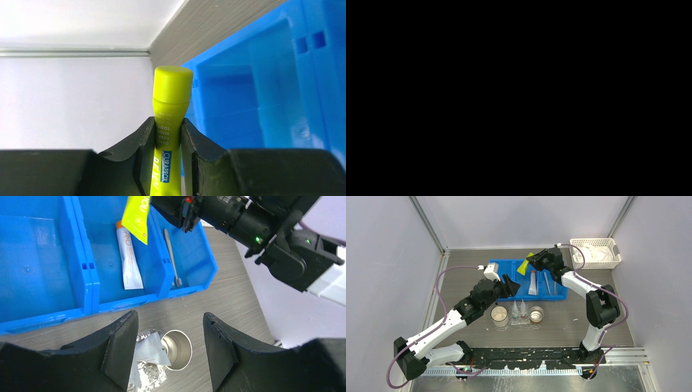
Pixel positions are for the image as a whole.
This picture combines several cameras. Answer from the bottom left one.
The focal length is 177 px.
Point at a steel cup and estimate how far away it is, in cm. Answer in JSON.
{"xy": [177, 349], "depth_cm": 39.7}
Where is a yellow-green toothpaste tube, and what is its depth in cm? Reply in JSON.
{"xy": [139, 218], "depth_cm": 22.9}
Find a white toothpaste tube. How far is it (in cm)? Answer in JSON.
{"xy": [128, 261], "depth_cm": 41.1}
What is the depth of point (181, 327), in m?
0.47
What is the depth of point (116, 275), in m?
0.41
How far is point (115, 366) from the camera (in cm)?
9.0
